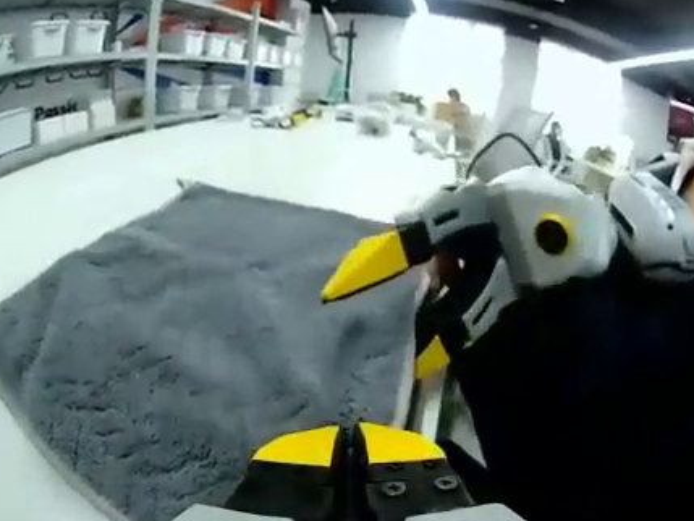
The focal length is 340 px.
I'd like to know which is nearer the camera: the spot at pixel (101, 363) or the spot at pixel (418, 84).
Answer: the spot at pixel (101, 363)
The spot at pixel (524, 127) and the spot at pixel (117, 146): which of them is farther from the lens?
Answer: the spot at pixel (524, 127)
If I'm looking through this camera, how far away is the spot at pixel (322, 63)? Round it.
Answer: about 501cm
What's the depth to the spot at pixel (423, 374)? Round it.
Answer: about 18cm
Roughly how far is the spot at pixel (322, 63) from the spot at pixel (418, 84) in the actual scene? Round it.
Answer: about 161cm
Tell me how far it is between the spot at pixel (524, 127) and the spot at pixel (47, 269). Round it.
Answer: about 152cm
